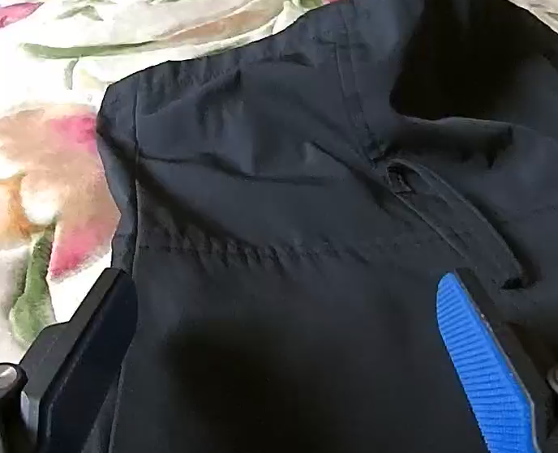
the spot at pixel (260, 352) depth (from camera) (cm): 15
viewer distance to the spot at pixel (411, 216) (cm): 19
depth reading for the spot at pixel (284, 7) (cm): 42
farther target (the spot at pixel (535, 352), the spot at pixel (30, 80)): spot at pixel (30, 80)
